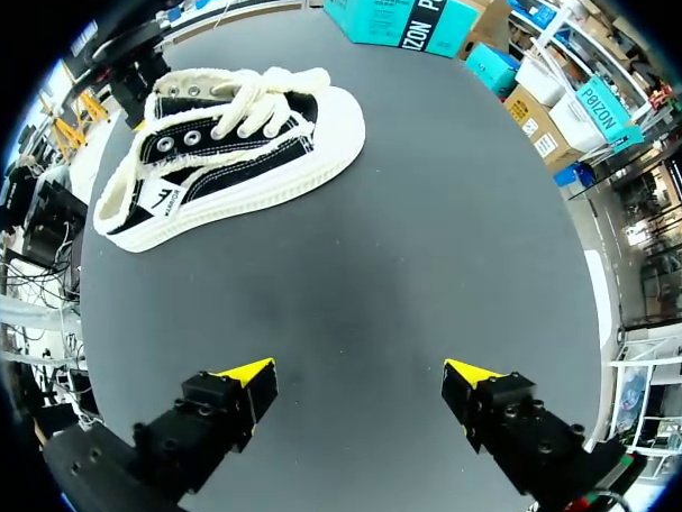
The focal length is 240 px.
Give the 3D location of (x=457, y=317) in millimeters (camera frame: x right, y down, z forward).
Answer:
(98, 51, 177)

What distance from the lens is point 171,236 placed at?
170 millimetres

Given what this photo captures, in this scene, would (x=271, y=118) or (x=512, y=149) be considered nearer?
(x=271, y=118)

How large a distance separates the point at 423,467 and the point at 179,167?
301 millimetres

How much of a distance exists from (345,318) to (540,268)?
0.235 metres

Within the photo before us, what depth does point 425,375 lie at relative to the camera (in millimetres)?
161

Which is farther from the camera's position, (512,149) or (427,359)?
(512,149)

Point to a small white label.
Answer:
[164, 194]

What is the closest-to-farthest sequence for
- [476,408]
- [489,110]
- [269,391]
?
[476,408] → [269,391] → [489,110]

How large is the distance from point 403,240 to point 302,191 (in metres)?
0.092

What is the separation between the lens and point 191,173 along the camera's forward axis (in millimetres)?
133

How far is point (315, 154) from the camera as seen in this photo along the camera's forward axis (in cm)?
15.8

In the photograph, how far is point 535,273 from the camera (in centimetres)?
20.0

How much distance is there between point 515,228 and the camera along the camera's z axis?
21.3 centimetres

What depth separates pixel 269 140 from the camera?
14.2cm

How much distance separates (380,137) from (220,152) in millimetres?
159

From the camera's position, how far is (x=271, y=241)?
0.588 ft

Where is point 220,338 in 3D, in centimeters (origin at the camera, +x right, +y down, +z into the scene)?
(-9.2, 6.0, 15.5)
